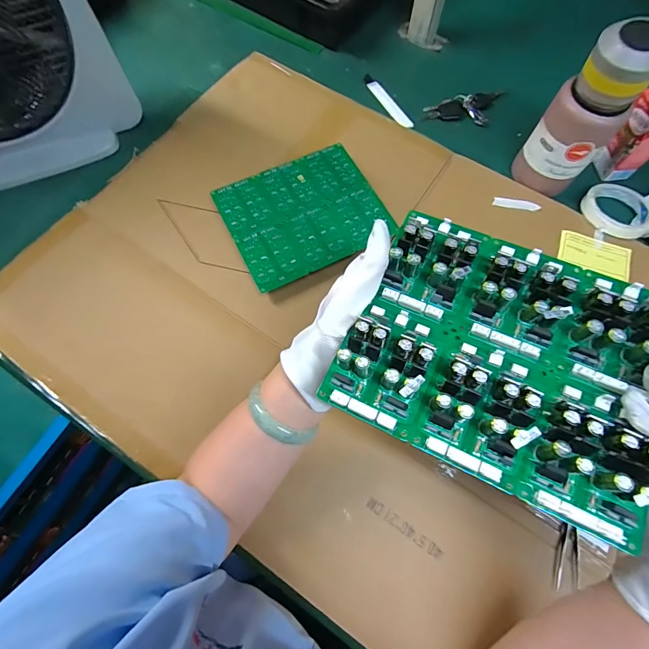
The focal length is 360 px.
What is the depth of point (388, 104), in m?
0.624
